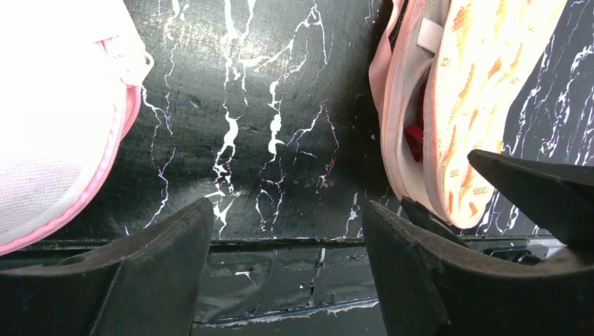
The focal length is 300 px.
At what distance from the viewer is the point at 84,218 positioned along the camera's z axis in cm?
17.7

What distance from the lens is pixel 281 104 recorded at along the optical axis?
22.0cm

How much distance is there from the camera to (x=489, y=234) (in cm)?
42.4

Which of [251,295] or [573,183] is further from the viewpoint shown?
[251,295]

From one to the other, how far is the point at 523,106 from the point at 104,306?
18.78 inches

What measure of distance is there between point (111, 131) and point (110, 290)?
9.9 cm

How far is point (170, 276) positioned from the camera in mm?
99

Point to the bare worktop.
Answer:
(280, 105)

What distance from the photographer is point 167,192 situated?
19.7 cm

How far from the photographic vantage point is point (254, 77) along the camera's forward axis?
0.205 m

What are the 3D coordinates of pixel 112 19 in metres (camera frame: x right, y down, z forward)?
(-0.082, -0.069, 0.137)

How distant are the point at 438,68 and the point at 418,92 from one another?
26 mm

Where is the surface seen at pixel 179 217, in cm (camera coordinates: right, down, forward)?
(-4.3, 1.8, 11.7)

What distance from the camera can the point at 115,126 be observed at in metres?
0.142

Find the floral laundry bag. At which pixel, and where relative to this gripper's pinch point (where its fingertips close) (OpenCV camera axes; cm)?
(483, 84), offset (16.5, -9.1, 10.4)

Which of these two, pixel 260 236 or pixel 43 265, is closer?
pixel 43 265

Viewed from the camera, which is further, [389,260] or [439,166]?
[439,166]

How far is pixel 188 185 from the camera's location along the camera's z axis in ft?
0.662

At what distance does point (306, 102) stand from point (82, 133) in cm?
14.6
